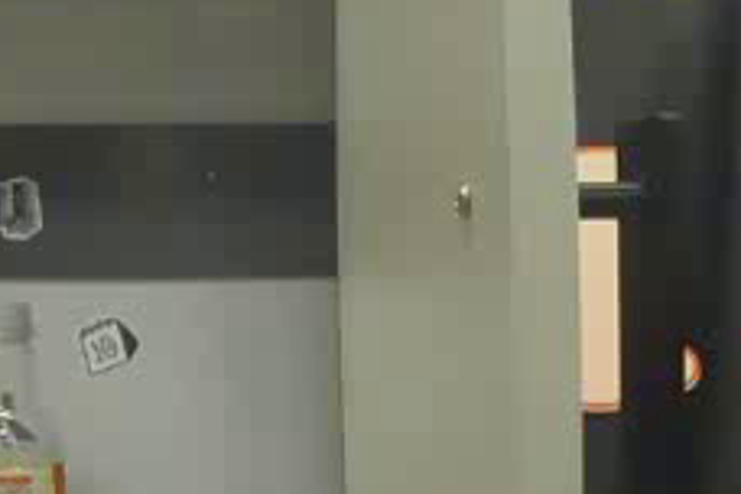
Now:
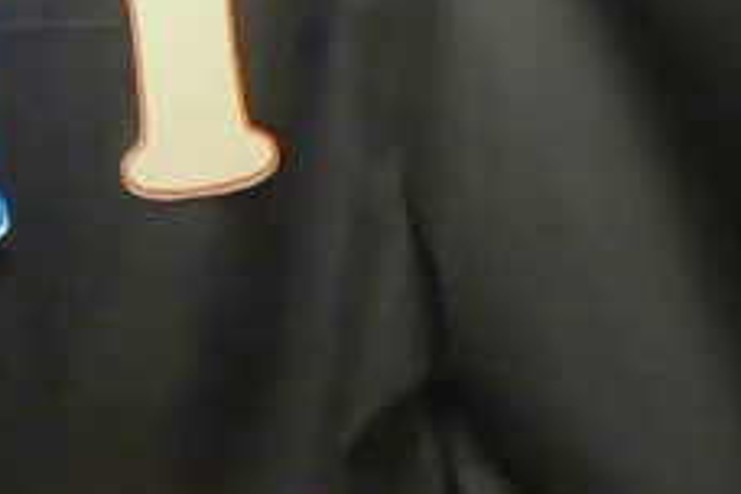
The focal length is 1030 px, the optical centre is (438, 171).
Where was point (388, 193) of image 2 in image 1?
out of view
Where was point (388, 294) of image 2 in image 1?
out of view
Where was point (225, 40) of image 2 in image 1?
[616, 262]
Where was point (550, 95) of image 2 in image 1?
out of view
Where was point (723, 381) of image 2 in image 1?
out of view
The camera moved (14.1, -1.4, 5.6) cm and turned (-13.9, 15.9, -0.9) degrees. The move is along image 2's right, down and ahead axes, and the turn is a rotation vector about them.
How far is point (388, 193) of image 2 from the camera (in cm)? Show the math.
In image 1: out of view, so can't triangulate
Estimated depth ≈ 120.3 cm
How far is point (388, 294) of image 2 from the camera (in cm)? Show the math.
In image 1: out of view, so can't triangulate
Estimated depth ≈ 117.4 cm
